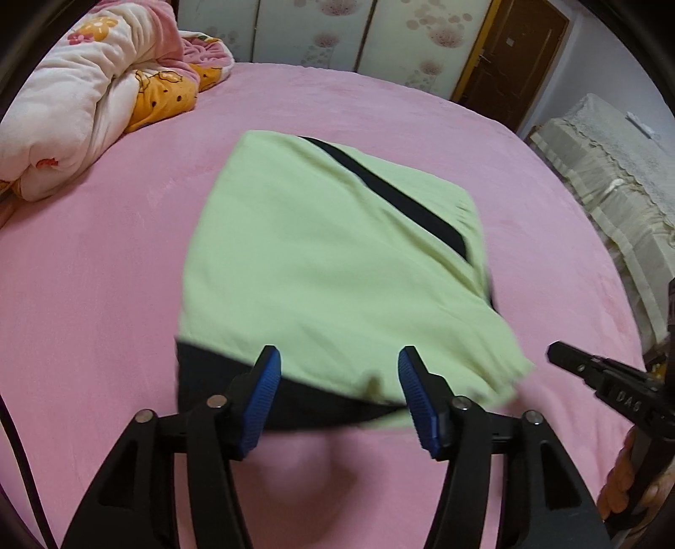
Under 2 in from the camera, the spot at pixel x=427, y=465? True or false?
False
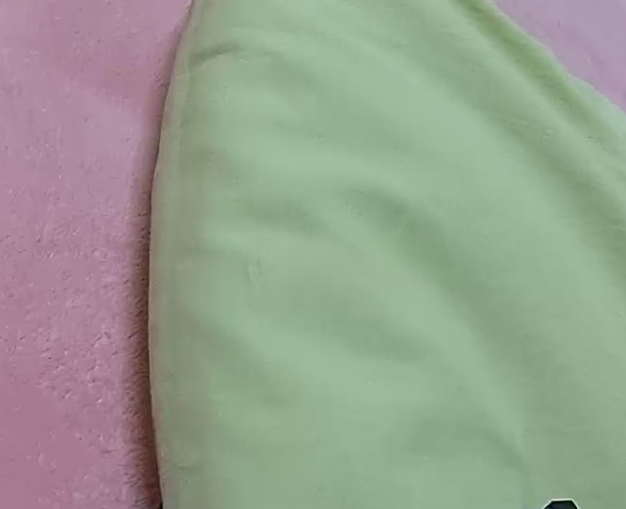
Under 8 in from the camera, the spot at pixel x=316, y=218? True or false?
True
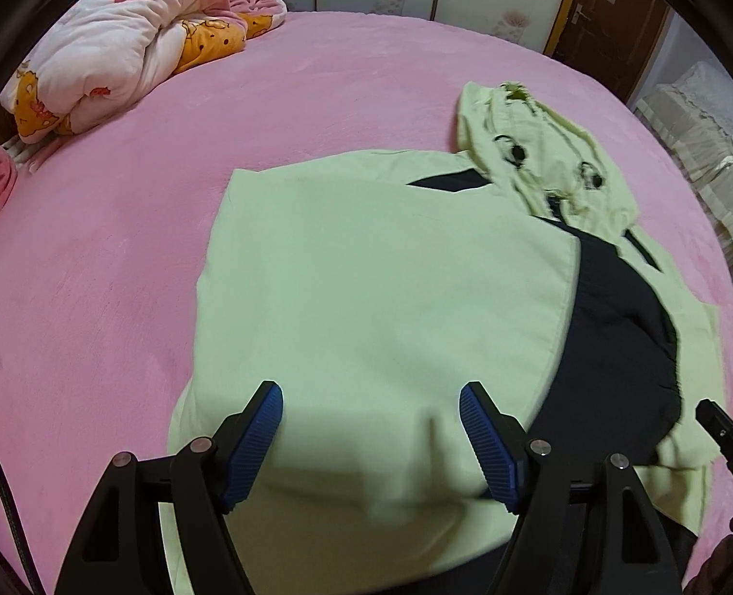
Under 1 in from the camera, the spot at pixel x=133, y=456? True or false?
False
